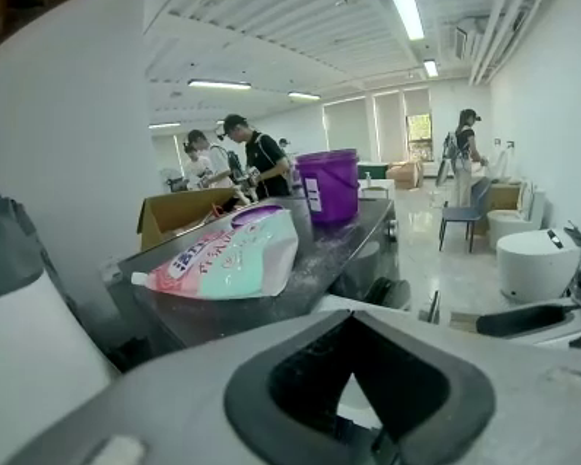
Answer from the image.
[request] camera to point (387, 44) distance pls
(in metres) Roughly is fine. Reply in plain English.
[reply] Roughly 2.4 m.
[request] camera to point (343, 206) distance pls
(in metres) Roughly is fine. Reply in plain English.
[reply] Roughly 0.5 m.
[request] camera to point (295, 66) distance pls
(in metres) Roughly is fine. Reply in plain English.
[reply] Roughly 3.3 m.
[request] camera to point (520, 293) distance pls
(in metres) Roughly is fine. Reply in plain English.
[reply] Roughly 1.1 m.
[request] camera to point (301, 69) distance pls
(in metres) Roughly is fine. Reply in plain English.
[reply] Roughly 3.5 m.
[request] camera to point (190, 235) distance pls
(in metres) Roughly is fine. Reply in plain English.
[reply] Roughly 0.6 m.
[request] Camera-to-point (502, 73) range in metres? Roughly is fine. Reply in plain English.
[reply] Point (502, 73) sits about 1.9 m away.
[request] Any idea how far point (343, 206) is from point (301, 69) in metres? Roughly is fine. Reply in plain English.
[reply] They're about 4.2 m apart.
